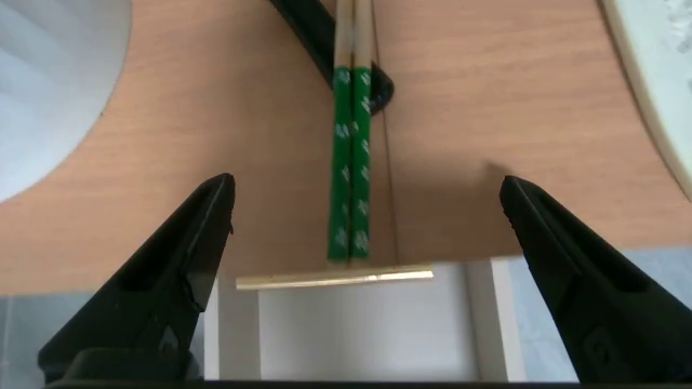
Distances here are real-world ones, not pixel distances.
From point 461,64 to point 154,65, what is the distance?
0.150 meters

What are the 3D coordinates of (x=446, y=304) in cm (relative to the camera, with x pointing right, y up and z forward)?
(15.0, -16.3, 51.9)

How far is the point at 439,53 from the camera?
167 mm

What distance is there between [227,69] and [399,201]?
0.343 ft

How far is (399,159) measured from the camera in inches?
6.19

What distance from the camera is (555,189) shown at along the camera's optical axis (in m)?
0.143

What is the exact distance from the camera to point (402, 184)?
0.154 meters

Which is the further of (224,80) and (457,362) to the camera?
(457,362)

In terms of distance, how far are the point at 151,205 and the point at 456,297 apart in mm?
460

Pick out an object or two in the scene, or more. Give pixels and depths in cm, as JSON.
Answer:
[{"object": "black utensil", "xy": [314, 31], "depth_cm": 16.3}]

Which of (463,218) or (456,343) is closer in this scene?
(463,218)

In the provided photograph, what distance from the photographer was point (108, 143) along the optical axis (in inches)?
6.75

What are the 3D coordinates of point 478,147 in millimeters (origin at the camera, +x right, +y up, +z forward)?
(59, 20, 154)

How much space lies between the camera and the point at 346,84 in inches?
5.76

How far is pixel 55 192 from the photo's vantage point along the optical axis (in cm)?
17.0

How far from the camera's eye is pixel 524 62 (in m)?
0.156

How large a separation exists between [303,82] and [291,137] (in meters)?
0.028
